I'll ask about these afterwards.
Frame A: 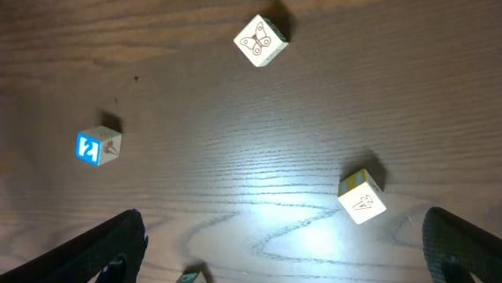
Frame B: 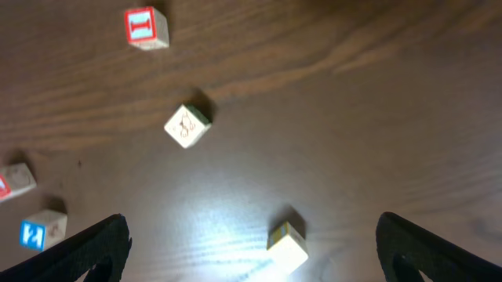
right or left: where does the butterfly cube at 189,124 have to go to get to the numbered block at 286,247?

right

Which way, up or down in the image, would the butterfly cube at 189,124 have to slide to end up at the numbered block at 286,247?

down

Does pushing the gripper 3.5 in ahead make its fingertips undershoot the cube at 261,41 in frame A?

yes

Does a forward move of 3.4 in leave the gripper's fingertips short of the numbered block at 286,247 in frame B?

yes

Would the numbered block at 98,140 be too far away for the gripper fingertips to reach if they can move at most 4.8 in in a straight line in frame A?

yes

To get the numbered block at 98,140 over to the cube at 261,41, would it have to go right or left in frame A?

right

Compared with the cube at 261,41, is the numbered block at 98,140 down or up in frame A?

down

